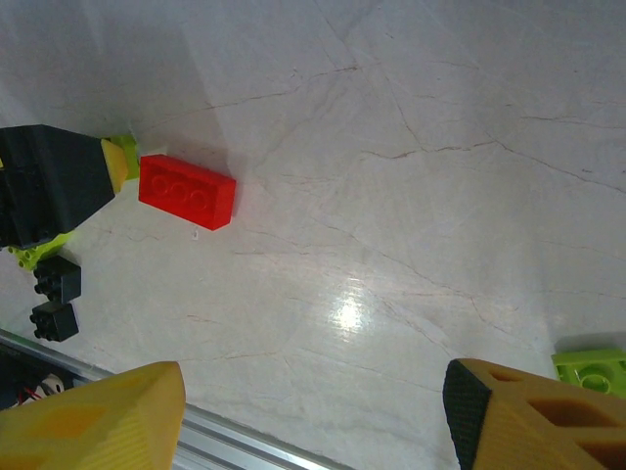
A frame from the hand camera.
For a two-finger grasp, how wide is the red lego at (194, 193) in m? Round it.
=> ~0.03m.
The red lego at (194, 193), length end to end in m? Round it.
=> ~0.07m.
How far away does the red lego at (194, 193) sit from the point where this was shot in m? Round it.
=> ~0.25m.
need distance the green lego at (599, 371) to the red lego at (194, 193)
Use m. Round it.
=> ~0.25m.
